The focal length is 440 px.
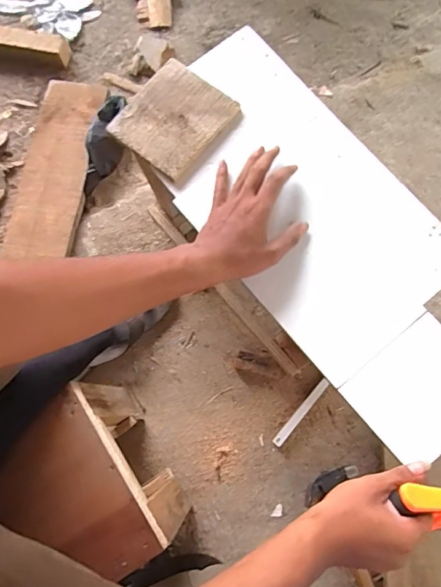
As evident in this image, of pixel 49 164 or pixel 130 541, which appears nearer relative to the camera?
pixel 130 541

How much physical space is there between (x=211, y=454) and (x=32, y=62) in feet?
2.79

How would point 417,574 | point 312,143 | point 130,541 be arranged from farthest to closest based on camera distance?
1. point 417,574
2. point 312,143
3. point 130,541

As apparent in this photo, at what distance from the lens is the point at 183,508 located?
633mm

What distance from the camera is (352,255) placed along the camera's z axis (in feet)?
1.66

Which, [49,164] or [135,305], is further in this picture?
[49,164]

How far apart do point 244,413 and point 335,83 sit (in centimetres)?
67.4

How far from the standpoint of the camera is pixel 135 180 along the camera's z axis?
2.835 feet

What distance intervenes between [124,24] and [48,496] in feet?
3.04

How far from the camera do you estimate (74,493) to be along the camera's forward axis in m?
0.51

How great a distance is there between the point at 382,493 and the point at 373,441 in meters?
0.31

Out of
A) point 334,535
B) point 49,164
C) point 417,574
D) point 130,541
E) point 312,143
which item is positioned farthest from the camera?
point 49,164

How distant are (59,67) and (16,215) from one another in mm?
339

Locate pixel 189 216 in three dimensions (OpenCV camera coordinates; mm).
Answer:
(-37, -94, 544)

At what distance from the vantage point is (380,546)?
0.37 metres

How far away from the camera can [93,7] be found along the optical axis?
97.0cm

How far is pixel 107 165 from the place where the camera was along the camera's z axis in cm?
86.9

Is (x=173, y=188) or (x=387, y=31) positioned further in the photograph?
(x=387, y=31)

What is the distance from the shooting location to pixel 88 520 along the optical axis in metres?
0.49

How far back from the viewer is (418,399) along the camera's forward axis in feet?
1.48

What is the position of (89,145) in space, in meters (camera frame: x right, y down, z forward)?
(-0.243, -0.275, 0.840)

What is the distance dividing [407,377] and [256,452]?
32.8cm

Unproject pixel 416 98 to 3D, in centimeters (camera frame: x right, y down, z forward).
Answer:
(38.8, -38.5, 84.8)
